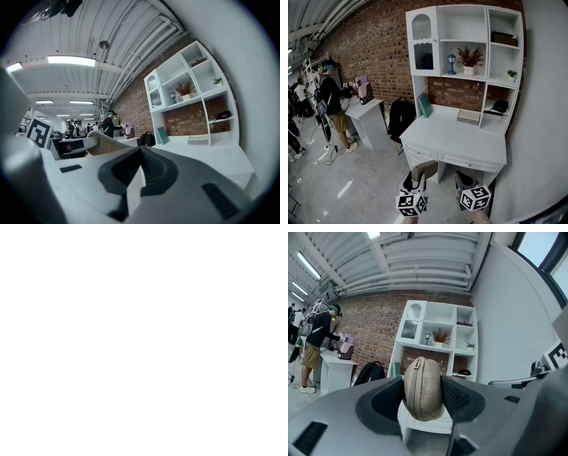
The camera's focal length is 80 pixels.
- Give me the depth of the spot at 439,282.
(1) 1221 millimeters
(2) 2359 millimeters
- (1) 1221 millimeters
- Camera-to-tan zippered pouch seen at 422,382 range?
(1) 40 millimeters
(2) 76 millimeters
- (2) 76 millimeters
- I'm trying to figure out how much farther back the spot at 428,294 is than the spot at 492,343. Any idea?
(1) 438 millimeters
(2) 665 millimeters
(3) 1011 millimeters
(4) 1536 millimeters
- (2) 665 millimeters
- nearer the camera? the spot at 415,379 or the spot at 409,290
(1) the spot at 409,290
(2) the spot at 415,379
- (2) the spot at 415,379
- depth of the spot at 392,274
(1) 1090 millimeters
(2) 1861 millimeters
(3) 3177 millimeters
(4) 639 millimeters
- (1) 1090 millimeters
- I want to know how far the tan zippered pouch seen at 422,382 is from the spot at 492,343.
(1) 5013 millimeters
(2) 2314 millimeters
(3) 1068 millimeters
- (3) 1068 millimeters
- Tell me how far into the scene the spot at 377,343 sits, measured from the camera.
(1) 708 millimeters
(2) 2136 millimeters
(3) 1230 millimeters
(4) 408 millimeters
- (3) 1230 millimeters
